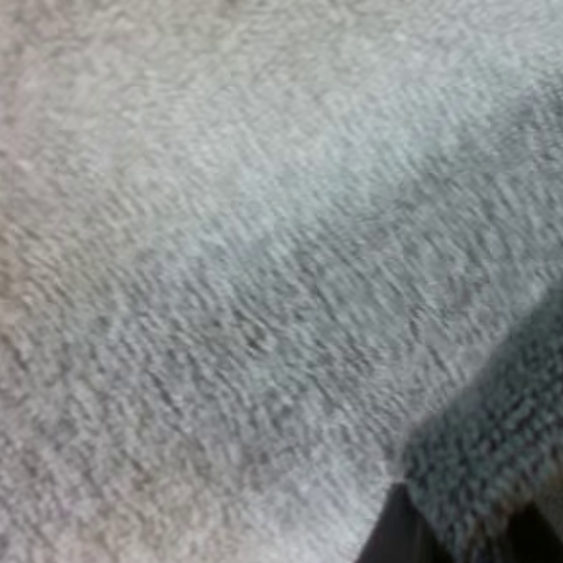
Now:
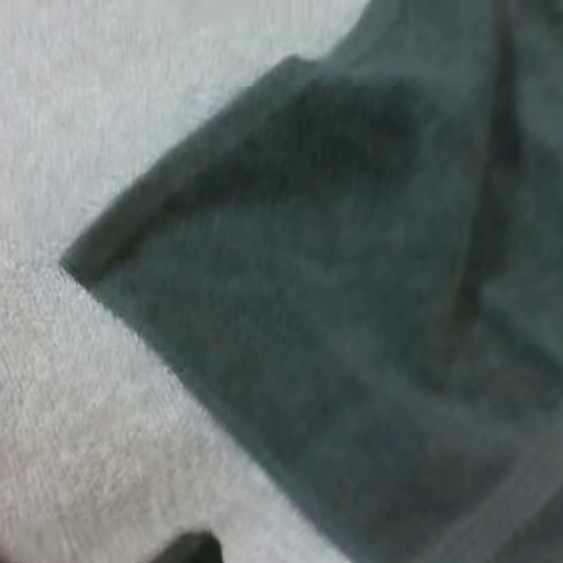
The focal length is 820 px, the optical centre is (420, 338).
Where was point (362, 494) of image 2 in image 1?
out of view
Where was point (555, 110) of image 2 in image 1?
out of view
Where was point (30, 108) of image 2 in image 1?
out of view
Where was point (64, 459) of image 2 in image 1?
out of view
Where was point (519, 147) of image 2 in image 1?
out of view
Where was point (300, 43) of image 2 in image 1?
out of view
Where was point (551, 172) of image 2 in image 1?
out of view
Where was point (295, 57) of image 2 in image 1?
out of view
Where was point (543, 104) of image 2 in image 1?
out of view
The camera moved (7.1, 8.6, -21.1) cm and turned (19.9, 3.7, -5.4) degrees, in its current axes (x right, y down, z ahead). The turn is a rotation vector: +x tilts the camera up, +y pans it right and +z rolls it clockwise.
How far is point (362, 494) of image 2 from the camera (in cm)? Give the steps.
Match in image 1: out of view, so can't triangulate
Depth by eye ~ 38.0 cm
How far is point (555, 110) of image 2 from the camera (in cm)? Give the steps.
Match in image 1: out of view, so can't triangulate
Depth by eye ~ 42.2 cm
